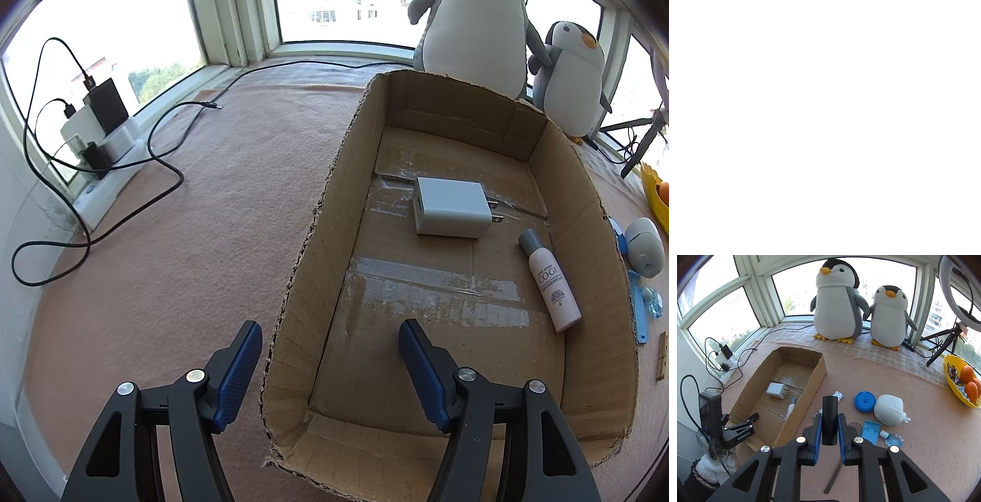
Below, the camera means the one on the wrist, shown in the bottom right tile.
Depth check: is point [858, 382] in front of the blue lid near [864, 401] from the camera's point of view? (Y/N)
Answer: N
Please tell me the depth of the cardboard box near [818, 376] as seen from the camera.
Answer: 26.7 centimetres
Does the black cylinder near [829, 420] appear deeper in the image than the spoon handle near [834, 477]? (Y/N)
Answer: N
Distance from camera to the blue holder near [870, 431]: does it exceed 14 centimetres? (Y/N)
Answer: Y
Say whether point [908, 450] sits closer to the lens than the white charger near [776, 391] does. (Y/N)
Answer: Y
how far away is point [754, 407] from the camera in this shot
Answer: 28.3 centimetres
